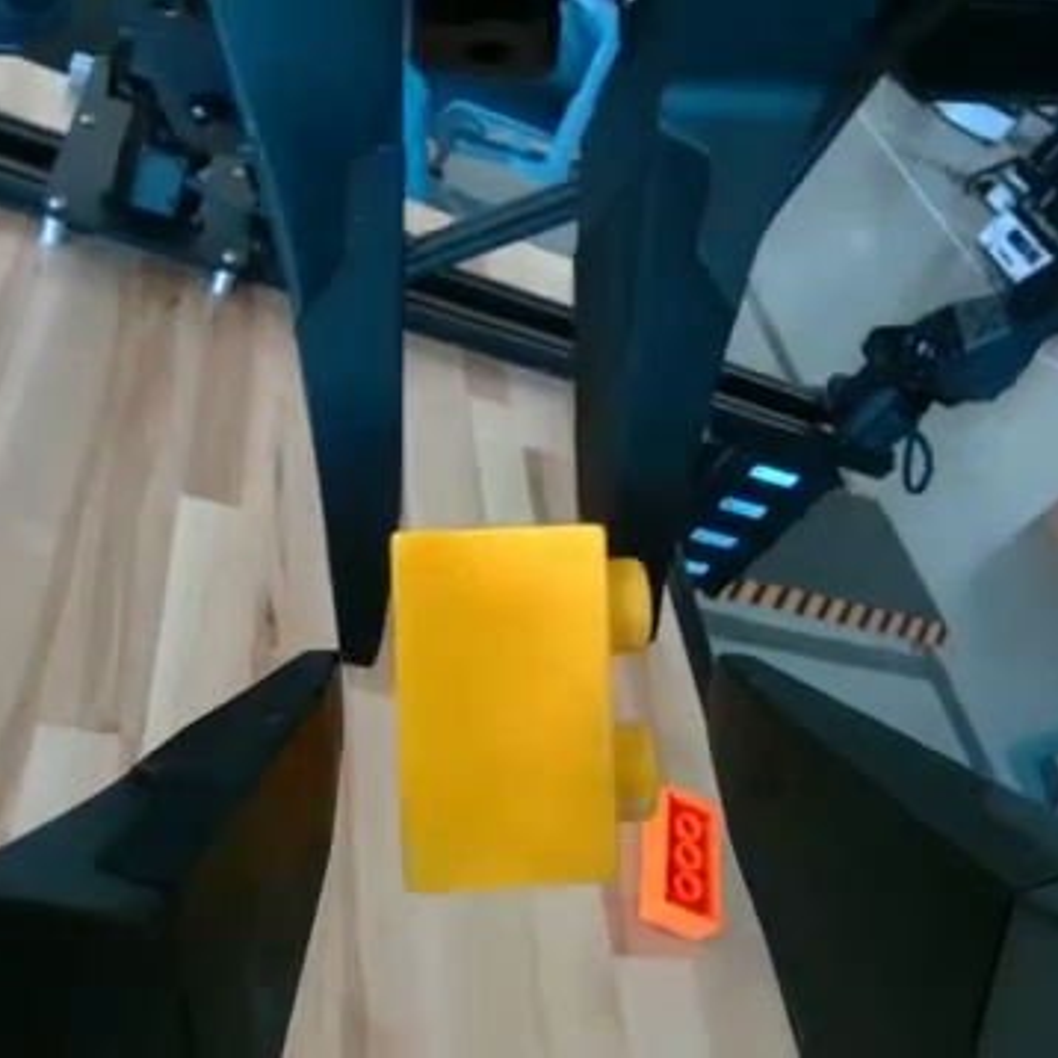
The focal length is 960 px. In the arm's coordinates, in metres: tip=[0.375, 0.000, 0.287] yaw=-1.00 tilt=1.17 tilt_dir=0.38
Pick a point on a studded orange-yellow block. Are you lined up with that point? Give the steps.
Studded orange-yellow block: at (512, 625)
Going straight down, the gripper lands at: (544, 702)
Offset right in the picture ≈ -0.012 m
Offset up in the picture ≈ -0.003 m
Picture right, in the arm's axes = (cos(yaw), sin(yaw)) = (cos(-1.00), sin(-1.00)) = (0.540, -0.841)
Picture up, in the arm's axes = (-sin(yaw), cos(yaw)) = (0.841, 0.540)
Move = offset right × picture right + offset up × picture up = -0.012 × (0.540, -0.841) + (-0.003) × (0.841, 0.540) = (-0.009, 0.008) m
Goal = tip + move = (0.375, 0.000) + (-0.009, 0.008) = (0.366, 0.008) m
Distance to move = √((-0.009)² + 0.008²) = 0.012 m
Lined up (within 0.02 m)? 0.012 < 0.02, so yes
